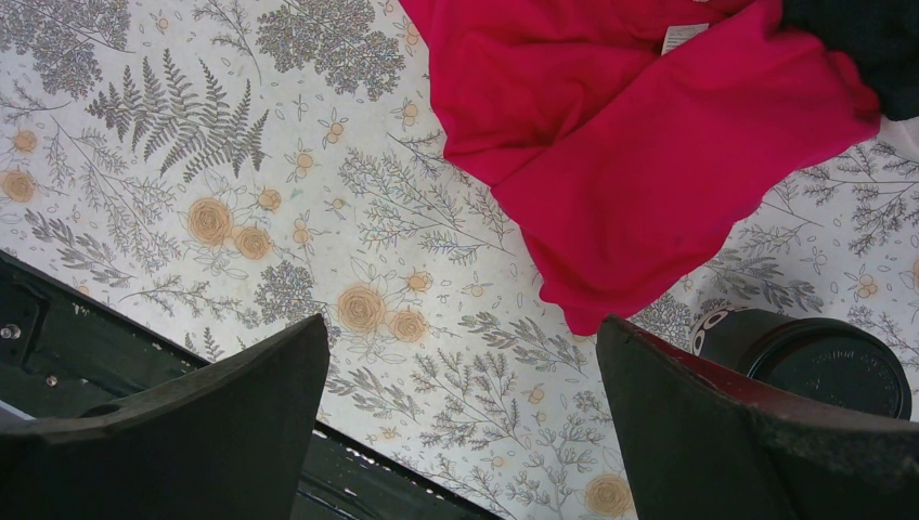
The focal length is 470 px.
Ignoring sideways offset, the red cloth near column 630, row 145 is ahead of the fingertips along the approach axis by 0.189 m.
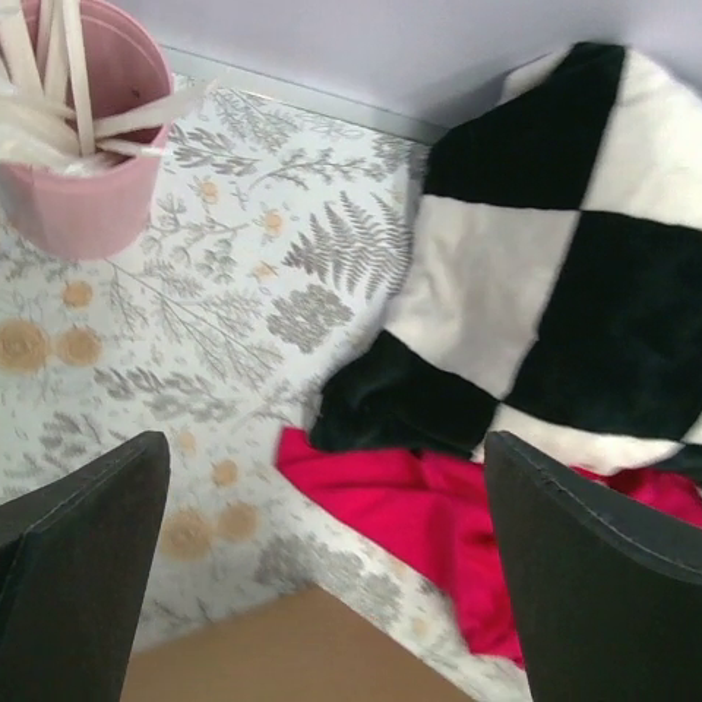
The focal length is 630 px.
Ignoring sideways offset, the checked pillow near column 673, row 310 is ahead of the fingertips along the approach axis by 0.227 m.
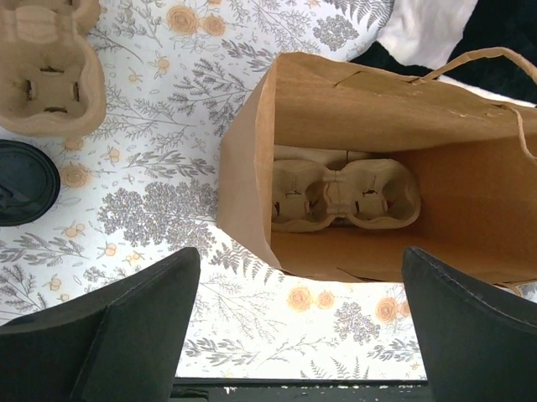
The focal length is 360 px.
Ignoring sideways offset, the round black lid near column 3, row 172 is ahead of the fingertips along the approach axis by 0.192 m.
